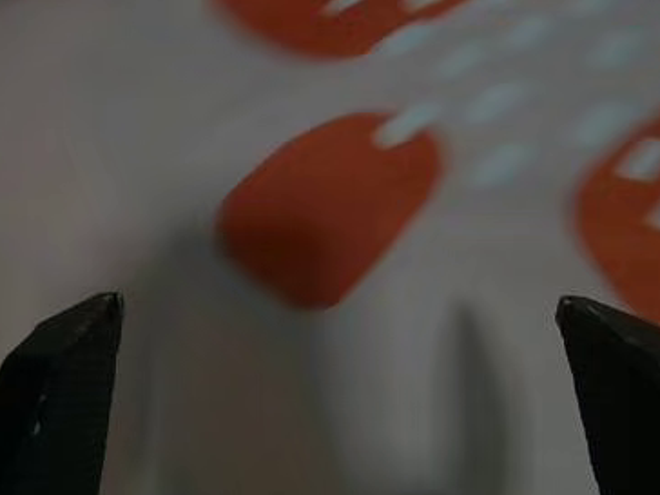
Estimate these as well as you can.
- the patterned fabric at (427, 66) depth value (centimetres): 20
- the point at (352, 165) depth value (centimetres): 18
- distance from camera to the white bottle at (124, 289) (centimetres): white bottle not visible
